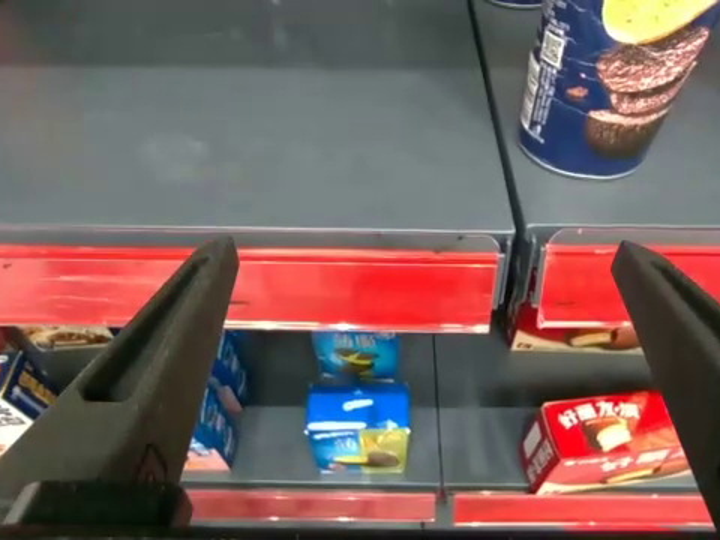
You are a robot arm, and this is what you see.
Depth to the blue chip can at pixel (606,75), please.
Around 0.20 m.
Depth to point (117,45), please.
Around 0.34 m.
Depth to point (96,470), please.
Around 0.07 m.
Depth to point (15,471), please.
Around 0.07 m.
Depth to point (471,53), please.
Around 0.32 m.
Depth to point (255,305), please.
Around 0.24 m.
